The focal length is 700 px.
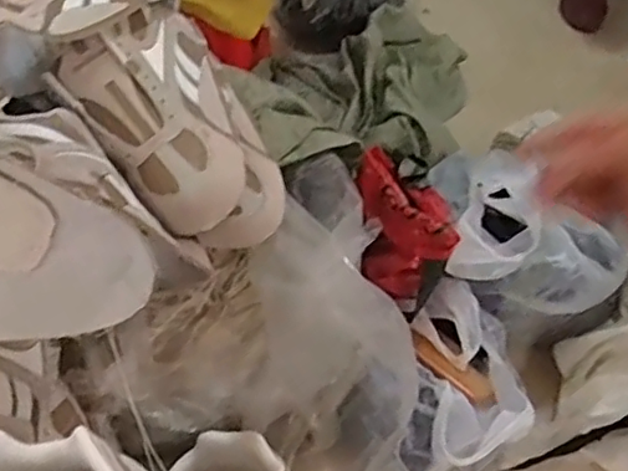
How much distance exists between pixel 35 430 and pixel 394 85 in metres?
0.76

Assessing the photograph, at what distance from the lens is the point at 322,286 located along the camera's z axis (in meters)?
0.68

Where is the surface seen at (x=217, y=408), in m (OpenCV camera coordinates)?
(-0.099, 0.176, 0.710)

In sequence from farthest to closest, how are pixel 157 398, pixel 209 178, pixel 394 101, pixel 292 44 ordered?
1. pixel 292 44
2. pixel 394 101
3. pixel 157 398
4. pixel 209 178

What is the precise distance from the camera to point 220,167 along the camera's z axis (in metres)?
0.64

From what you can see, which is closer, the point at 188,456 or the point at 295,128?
the point at 188,456

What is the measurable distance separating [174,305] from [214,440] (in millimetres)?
146

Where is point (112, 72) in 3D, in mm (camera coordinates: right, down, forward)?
(-184, -149, 635)

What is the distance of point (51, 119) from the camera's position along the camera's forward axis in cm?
57.5

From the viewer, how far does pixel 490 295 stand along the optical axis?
84.2cm

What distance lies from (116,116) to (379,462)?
406mm

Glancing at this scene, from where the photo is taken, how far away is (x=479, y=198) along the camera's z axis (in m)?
0.82

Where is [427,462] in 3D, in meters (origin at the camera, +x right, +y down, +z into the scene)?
(0.119, 0.242, 0.749)

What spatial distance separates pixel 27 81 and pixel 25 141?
17.5 centimetres

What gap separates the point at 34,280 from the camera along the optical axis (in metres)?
0.52

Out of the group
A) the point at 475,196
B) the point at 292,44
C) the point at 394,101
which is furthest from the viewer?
the point at 292,44

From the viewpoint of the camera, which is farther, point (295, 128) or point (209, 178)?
point (295, 128)

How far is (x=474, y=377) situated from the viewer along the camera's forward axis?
2.591ft

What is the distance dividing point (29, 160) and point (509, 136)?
0.76 metres

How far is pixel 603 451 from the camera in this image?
0.84 m

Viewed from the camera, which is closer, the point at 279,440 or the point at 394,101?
the point at 279,440

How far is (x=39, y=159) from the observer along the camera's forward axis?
53.7 centimetres

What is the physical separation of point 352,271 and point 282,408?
0.546 feet
